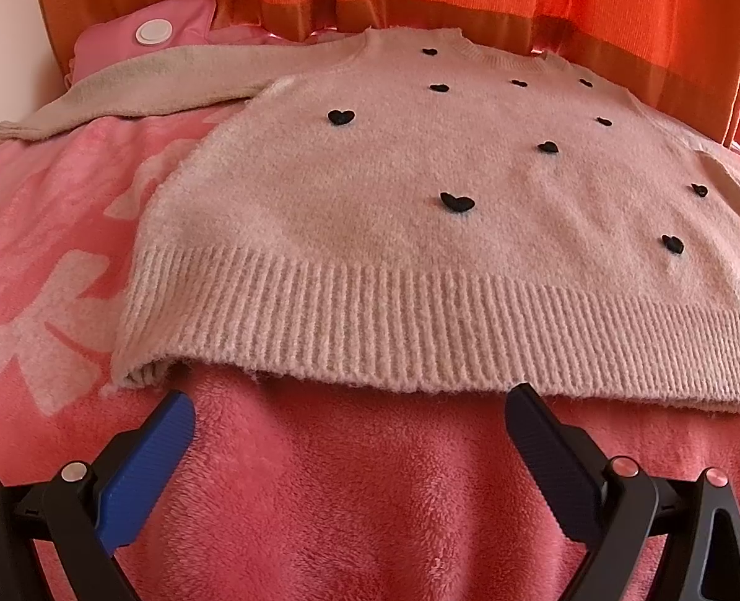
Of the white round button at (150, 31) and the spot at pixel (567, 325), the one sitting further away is the white round button at (150, 31).
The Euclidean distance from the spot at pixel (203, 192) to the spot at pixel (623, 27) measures 55.9 cm.
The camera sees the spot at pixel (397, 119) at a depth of 28.7 cm.
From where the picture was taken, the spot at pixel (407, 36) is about 42.3 cm away.
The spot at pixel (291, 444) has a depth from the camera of 13.6 cm.
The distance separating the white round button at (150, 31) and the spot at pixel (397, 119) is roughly 38.8 cm.
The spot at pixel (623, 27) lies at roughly 33.0 cm from the camera.
